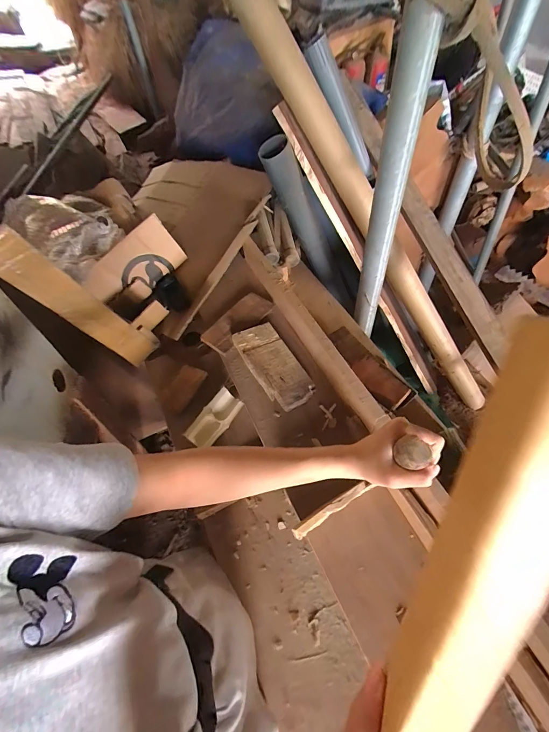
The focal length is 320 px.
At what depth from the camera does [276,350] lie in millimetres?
733

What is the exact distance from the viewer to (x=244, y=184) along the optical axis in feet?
3.119

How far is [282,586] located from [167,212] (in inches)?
42.92

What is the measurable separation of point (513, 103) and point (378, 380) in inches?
19.96

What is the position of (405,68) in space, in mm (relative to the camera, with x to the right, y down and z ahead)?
(202, -461, 502)

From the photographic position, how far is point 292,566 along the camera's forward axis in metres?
0.584

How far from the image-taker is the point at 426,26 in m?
0.460

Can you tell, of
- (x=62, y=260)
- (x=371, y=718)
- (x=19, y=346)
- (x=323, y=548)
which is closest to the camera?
(x=371, y=718)

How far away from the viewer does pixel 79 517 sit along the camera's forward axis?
0.236 m

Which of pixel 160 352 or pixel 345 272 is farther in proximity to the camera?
pixel 345 272

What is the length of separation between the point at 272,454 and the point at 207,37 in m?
1.513

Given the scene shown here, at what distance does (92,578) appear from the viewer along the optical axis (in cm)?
23.0

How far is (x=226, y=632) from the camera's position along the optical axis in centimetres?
35.2

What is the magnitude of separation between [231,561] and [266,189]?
36.53 inches

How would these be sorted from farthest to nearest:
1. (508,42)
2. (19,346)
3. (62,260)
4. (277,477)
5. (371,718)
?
(508,42), (62,260), (19,346), (277,477), (371,718)

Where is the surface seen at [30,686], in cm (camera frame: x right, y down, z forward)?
(-11.6, 15.2, 15.4)

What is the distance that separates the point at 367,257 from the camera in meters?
0.796

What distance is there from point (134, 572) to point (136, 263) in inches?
29.98

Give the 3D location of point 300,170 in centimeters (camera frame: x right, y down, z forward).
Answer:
(7.1, -53.0, 88.2)

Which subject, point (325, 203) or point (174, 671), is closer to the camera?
point (174, 671)

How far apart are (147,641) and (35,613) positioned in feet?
0.363

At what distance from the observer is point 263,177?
906 mm
